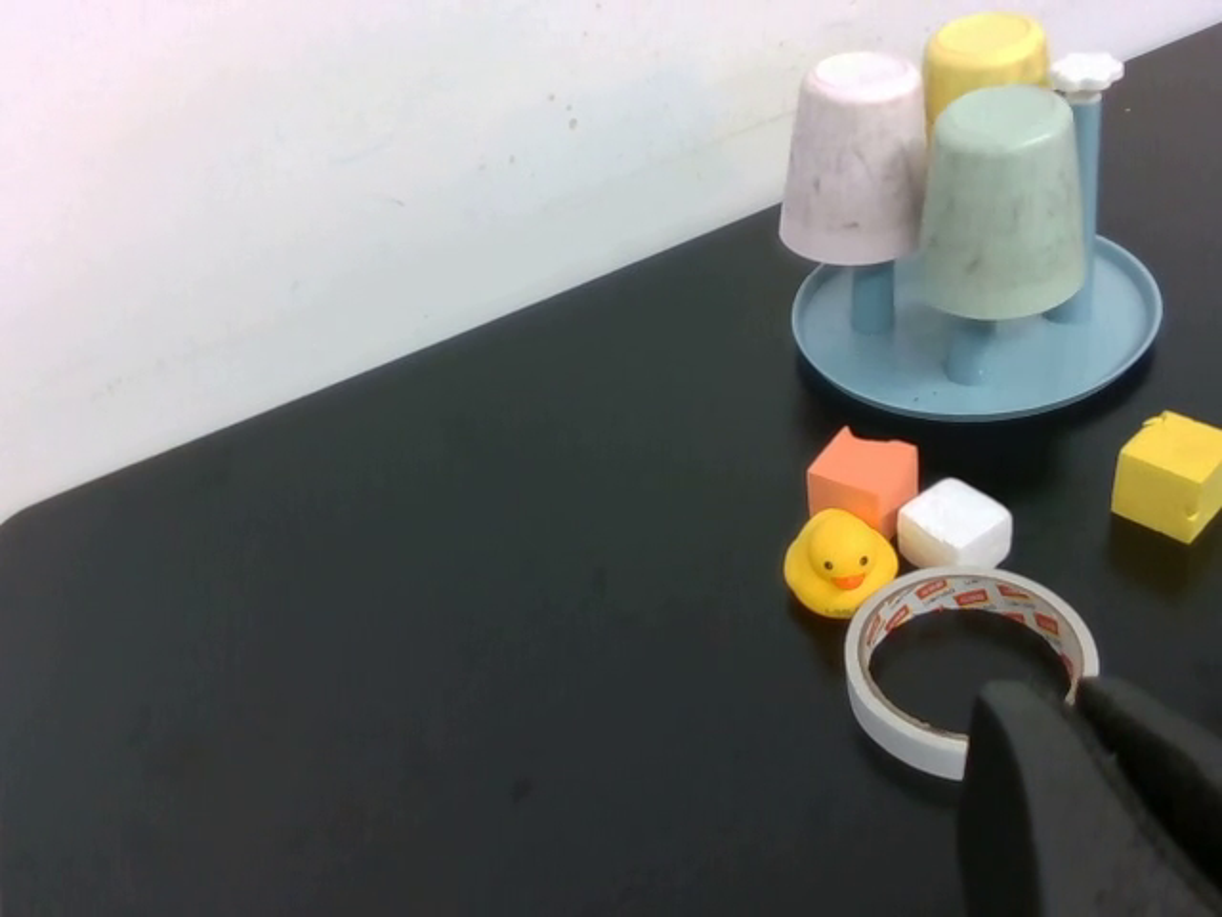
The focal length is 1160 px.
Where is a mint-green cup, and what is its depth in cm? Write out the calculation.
Position in the image: (1003, 249)
Edge pixels: (990, 88), (1007, 317)
Span in the image = sqrt((1007 - 990)^2 + (317 - 88)^2) = 230 px
Physical span: about 10.3 cm
Distance = focal length * physical span / span in the image = 1160 * 10.3 / 230 = 51.9 cm
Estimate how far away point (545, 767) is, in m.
0.473
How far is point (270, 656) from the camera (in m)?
0.545
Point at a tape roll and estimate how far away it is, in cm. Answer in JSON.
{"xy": [930, 749], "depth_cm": 44.0}
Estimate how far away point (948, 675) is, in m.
0.480
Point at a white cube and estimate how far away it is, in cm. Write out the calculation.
Position in the image: (951, 526)
Edge pixels: (898, 522), (1011, 522)
Span in the image = 1011 - 898 = 113 px
Physical span: about 4.7 cm
Distance = focal length * physical span / span in the image = 1160 * 4.7 / 113 = 48.2 cm
